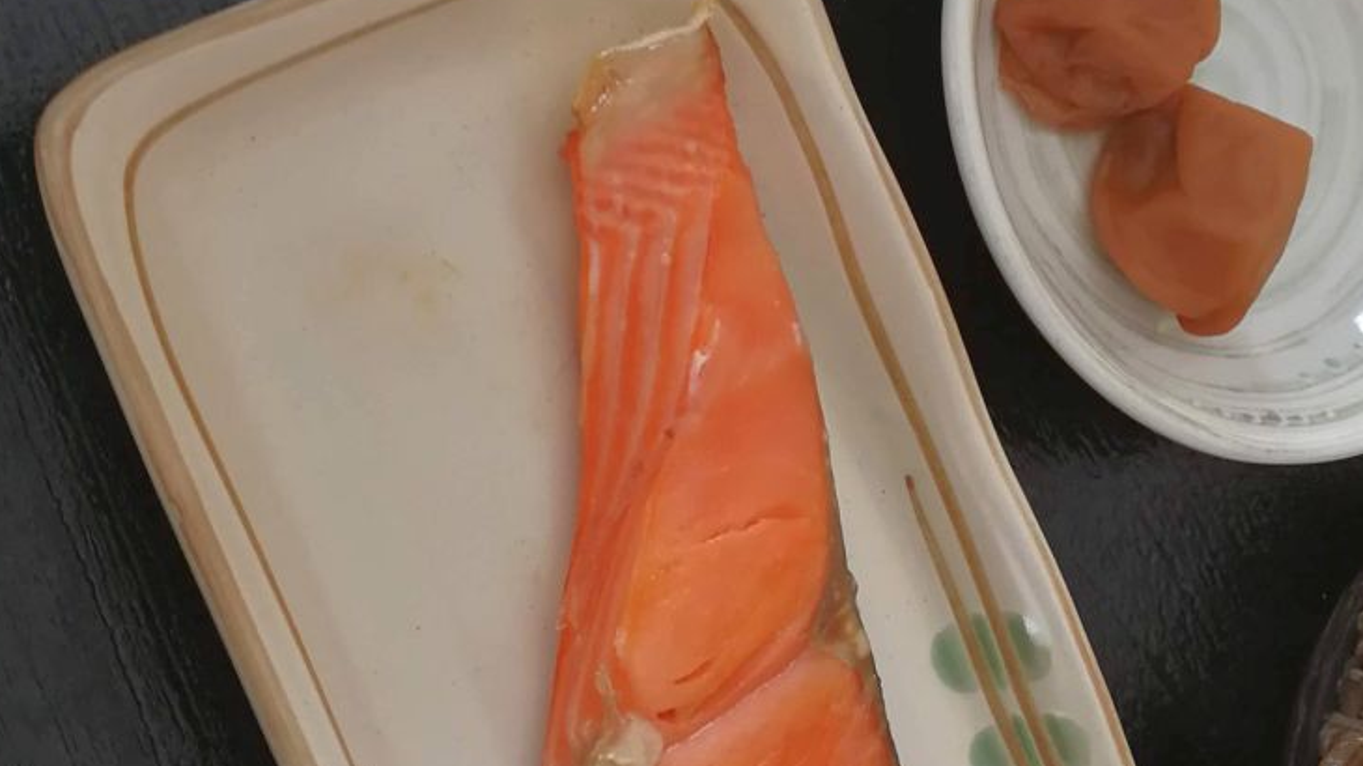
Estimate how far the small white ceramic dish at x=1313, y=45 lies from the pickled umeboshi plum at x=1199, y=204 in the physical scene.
The segment joining the pickled umeboshi plum at x=1199, y=204 and the small white ceramic dish at x=1313, y=45 has a length of 0.035 metres.
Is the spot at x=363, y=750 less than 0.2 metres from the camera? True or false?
False
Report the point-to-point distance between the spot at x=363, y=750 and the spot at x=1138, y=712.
The estimated distance from the spot at x=1138, y=712 to the spot at x=363, y=750 is 0.098 metres.
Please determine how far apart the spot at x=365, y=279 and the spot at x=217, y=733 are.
The spot at x=365, y=279 and the spot at x=217, y=733 sit about 0.053 metres from each other.
